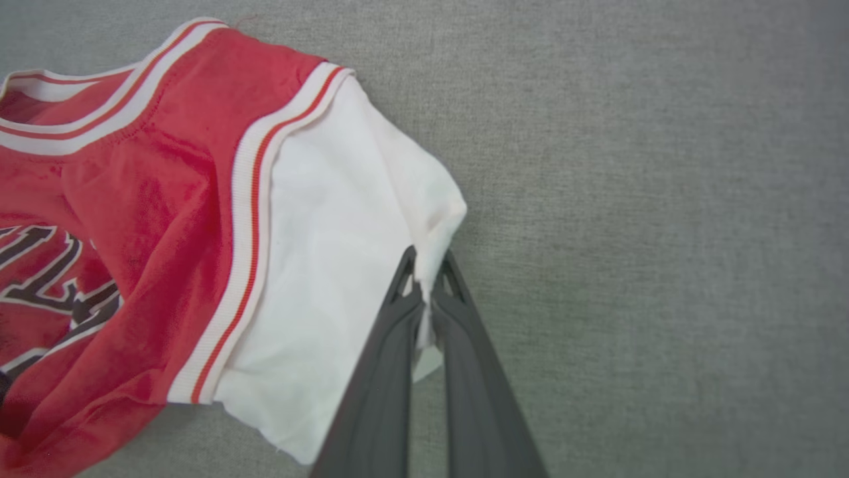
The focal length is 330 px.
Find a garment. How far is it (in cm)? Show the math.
Pixel: (222, 198)
Opposite edges: (232, 29), (232, 413)
Apparent size = 413 - 29 = 384 px
Physical size ≈ 18.3 cm
Depth = focal length * physical size / apparent size = 330 * 18.3 / 384 = 15.7 cm
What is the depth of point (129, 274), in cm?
14.0
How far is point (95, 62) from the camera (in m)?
0.19
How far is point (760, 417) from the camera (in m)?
0.11
